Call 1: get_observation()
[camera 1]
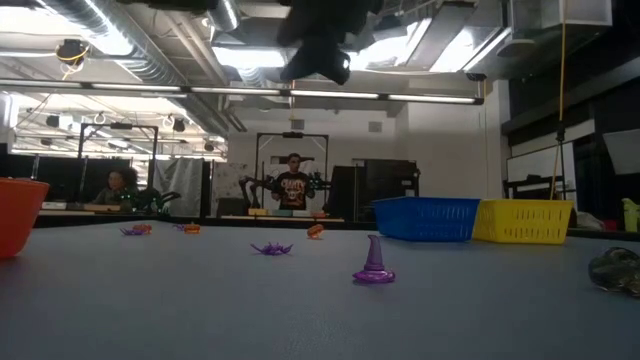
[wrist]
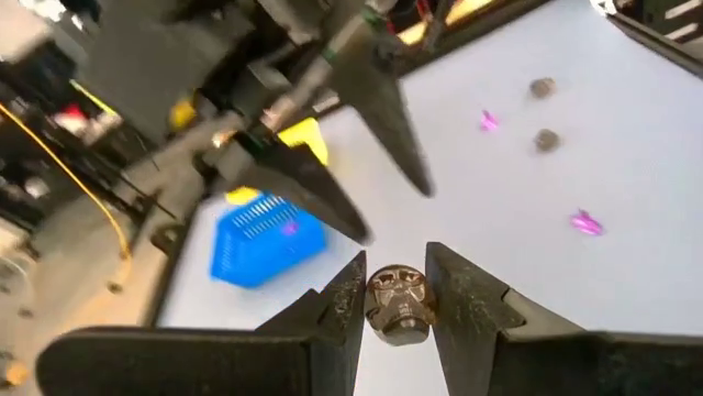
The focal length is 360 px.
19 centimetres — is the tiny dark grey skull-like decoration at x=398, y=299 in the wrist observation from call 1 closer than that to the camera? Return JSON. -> {"result": true}
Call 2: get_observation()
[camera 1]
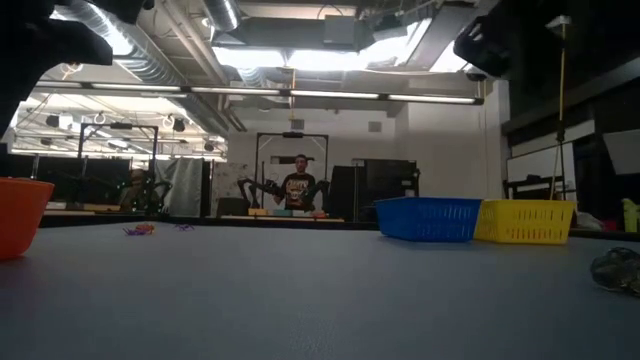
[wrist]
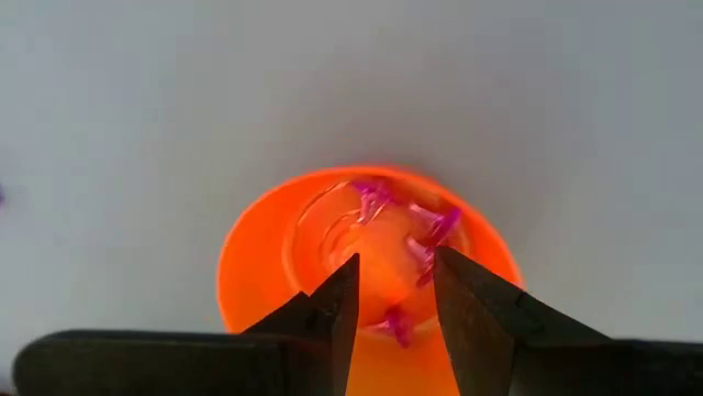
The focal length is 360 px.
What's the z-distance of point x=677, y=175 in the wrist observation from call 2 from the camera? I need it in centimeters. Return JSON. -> {"result_cm": 14.4}
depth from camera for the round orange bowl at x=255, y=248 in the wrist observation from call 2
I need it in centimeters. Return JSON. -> {"result_cm": 15.3}
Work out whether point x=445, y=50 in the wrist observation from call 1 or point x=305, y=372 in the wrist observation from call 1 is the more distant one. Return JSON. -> {"result": "point x=445, y=50 in the wrist observation from call 1"}
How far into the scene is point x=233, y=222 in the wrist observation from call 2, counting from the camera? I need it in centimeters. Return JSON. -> {"result_cm": 18.7}
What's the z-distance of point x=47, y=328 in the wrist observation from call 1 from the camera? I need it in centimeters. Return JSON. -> {"result_cm": 251.1}
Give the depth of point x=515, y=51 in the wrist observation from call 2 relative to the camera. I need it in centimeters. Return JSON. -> {"result_cm": 13.7}
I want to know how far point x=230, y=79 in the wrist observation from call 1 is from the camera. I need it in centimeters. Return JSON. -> {"result_cm": 16.1}
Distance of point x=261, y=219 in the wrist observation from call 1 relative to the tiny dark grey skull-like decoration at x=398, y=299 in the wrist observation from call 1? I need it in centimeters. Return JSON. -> {"result_cm": 45.4}
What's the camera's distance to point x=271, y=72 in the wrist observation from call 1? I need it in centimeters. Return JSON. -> {"result_cm": 15.9}
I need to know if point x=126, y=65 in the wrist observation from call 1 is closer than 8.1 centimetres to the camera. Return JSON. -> {"result": false}
